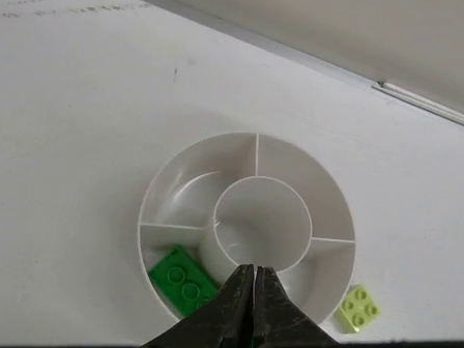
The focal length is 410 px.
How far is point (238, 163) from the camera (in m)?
0.322
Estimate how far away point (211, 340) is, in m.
0.081
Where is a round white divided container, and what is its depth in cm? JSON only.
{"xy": [239, 198], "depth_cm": 27.4}
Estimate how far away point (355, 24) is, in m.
0.406
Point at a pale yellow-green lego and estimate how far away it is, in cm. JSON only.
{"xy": [359, 310], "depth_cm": 35.8}
